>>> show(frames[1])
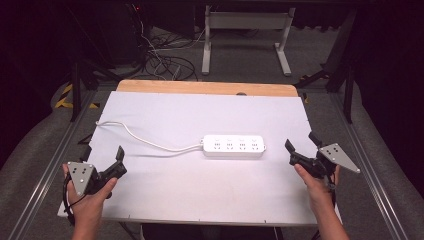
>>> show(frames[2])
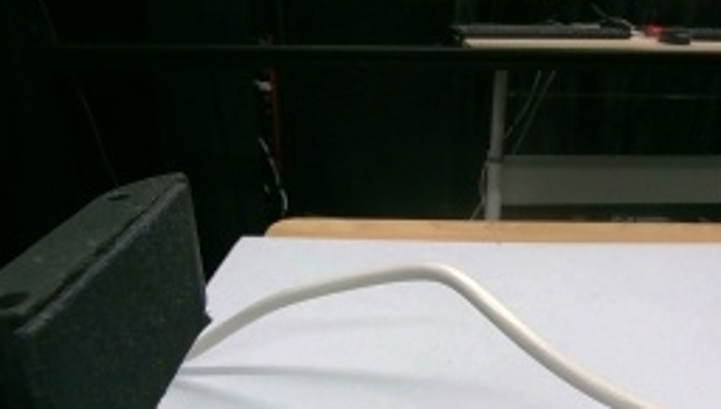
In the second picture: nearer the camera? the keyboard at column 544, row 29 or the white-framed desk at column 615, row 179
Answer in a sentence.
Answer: For the keyboard at column 544, row 29 versus the white-framed desk at column 615, row 179, closer to the camera is the keyboard.
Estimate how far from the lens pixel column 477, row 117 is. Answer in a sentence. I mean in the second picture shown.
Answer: By my estimate, pixel column 477, row 117 is 2.16 m from the camera.
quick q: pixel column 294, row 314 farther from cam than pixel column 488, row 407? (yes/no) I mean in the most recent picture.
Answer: yes
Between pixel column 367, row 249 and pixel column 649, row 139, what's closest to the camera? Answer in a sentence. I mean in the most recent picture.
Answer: Checking pixel column 367, row 249 against pixel column 649, row 139, the one with less depth is pixel column 367, row 249.
